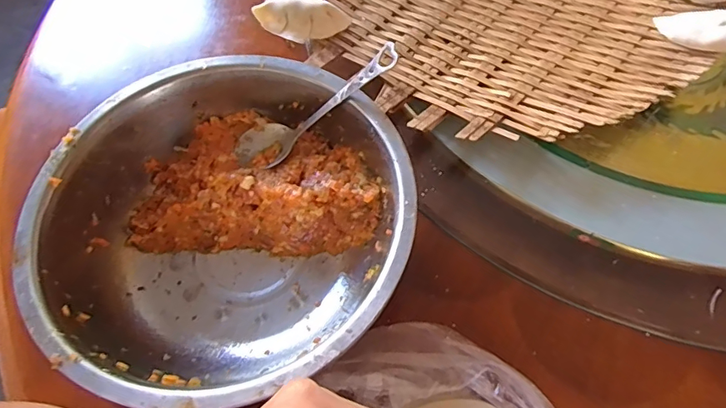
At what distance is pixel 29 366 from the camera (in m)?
0.33

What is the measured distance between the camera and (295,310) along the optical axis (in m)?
0.34

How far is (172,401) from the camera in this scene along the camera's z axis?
0.24 meters

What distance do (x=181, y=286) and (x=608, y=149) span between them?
0.33m

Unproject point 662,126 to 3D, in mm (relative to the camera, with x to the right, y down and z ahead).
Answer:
(237, -61, 369)

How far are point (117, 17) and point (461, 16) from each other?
0.48 meters

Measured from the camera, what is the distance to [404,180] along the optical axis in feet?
0.98

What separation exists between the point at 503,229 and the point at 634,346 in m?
0.12

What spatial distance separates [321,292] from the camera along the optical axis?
0.35 meters

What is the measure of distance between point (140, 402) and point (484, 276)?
0.23m

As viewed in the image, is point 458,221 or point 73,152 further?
point 458,221

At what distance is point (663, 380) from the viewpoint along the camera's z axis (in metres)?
0.33

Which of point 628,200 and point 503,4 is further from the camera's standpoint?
point 503,4

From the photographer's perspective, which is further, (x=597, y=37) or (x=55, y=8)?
(x=55, y=8)

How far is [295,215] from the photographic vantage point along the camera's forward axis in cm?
34.9

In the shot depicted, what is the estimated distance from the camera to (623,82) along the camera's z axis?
0.35 meters

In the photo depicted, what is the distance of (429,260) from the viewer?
1.179ft

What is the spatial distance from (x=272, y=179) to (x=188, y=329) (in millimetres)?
119

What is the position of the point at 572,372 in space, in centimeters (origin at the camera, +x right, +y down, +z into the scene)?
(14.1, 11.3, 32.5)

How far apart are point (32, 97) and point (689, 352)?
580mm

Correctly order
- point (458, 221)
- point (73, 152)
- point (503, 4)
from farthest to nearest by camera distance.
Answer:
point (503, 4) > point (458, 221) > point (73, 152)

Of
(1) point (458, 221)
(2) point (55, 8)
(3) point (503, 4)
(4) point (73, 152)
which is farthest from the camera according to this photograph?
(2) point (55, 8)

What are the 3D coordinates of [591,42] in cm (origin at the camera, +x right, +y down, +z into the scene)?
(19.0, -13.4, 38.5)
